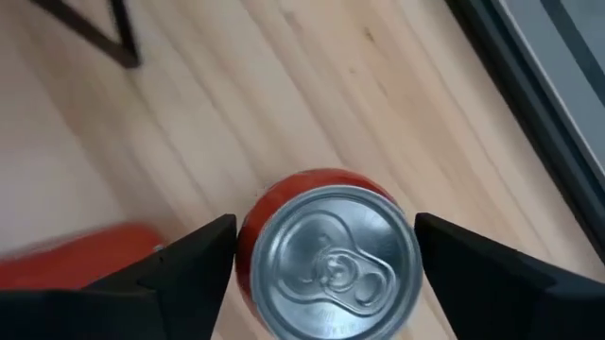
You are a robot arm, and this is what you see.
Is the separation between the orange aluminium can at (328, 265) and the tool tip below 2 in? yes
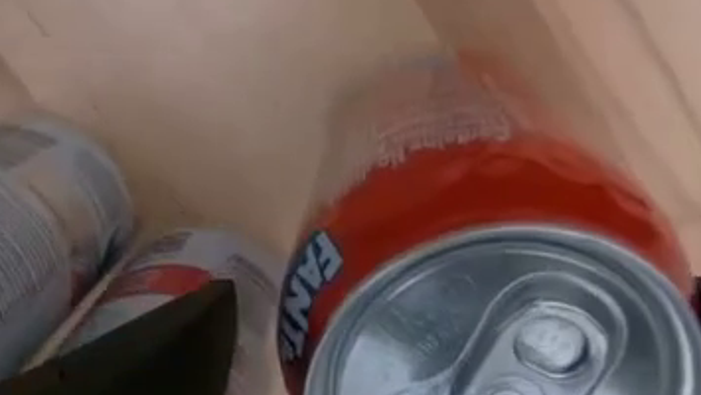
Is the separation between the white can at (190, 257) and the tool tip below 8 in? yes
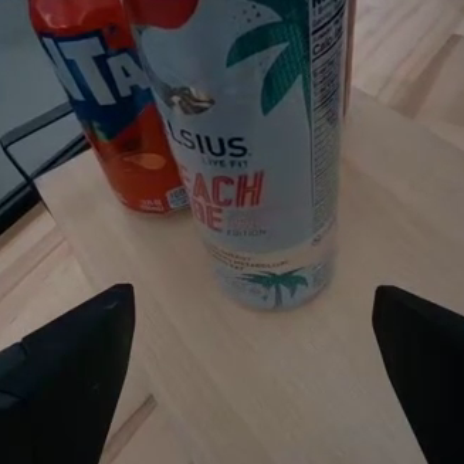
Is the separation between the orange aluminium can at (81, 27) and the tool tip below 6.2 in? yes
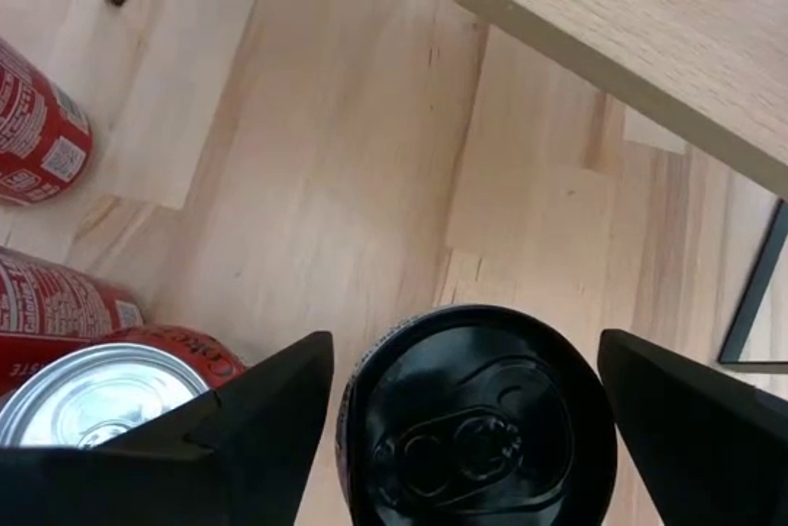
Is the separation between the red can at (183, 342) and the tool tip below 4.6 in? yes
